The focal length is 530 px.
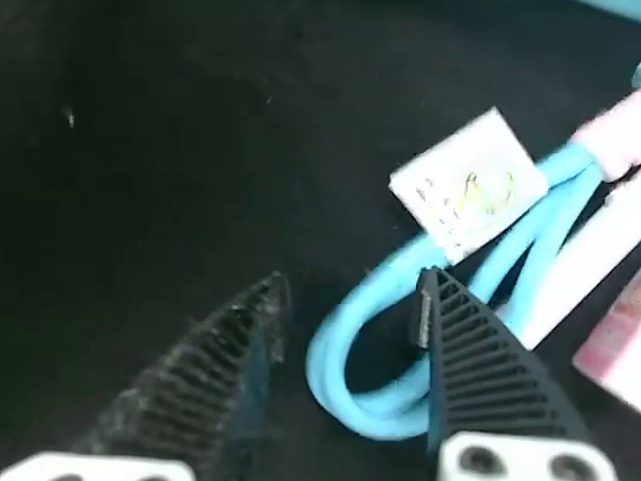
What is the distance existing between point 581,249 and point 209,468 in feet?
0.343

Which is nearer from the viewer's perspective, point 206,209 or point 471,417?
point 471,417

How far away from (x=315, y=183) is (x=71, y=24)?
0.068 m

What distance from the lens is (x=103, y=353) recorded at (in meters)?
0.139

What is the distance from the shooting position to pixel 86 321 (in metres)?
0.137

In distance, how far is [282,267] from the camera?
0.446 ft

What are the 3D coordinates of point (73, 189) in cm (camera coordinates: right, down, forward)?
(-6.0, -1.3, 13.2)

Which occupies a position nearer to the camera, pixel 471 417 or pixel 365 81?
pixel 471 417

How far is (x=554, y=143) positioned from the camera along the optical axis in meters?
0.135

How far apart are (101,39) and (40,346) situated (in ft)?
0.254

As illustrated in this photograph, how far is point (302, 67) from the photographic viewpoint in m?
0.128

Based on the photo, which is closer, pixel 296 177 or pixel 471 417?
pixel 471 417

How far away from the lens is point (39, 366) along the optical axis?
0.139 metres

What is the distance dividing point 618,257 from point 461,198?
4.3cm

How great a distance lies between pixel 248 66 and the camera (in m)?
0.127

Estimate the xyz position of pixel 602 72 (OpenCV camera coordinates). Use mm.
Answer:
(71, -43, 133)

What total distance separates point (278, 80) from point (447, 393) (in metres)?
0.081

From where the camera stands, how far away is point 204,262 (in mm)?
134

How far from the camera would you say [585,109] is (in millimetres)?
134

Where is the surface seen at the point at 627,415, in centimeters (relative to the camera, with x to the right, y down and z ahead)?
(8.5, 4.8, 14.7)
